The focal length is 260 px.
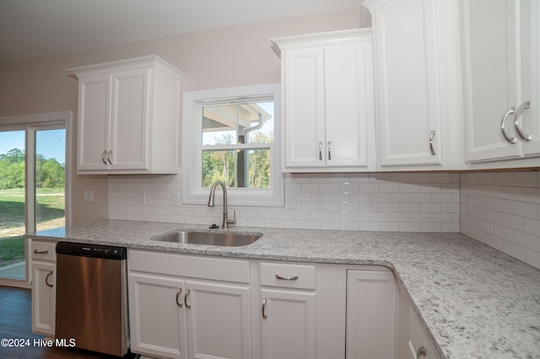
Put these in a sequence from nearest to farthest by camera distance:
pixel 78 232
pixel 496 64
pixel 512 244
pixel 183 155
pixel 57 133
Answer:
pixel 496 64 < pixel 512 244 < pixel 78 232 < pixel 183 155 < pixel 57 133

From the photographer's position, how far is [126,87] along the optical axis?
7.27 ft

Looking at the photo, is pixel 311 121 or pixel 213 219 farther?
pixel 213 219

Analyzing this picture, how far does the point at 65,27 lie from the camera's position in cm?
243

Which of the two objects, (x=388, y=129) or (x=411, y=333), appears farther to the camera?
(x=388, y=129)

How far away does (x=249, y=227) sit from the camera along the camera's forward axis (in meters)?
2.30

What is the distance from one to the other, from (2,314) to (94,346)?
149 centimetres

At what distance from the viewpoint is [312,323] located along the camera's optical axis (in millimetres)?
1479

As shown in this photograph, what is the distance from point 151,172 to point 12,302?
2246mm

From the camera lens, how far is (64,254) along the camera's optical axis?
6.14 ft

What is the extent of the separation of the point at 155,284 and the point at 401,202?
1898mm

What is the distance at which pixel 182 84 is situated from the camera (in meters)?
2.52

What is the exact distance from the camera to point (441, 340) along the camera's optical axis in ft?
2.39

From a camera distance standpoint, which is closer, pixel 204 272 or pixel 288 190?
pixel 204 272

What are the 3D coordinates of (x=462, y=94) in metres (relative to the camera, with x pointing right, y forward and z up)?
(0.95, 1.27, 0.42)

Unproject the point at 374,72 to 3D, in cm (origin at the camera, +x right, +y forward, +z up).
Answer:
(69, 170, 71)

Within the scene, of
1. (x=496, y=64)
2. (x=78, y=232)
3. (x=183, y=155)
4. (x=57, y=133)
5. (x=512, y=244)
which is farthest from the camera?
(x=57, y=133)

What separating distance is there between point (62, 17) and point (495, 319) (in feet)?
11.5

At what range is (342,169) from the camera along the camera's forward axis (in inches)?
71.3

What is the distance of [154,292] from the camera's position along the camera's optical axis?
175 cm

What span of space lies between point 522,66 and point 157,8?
243 cm

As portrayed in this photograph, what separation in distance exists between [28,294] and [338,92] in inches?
153

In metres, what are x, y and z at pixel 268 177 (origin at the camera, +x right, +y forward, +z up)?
(-0.01, 2.38, 0.02)
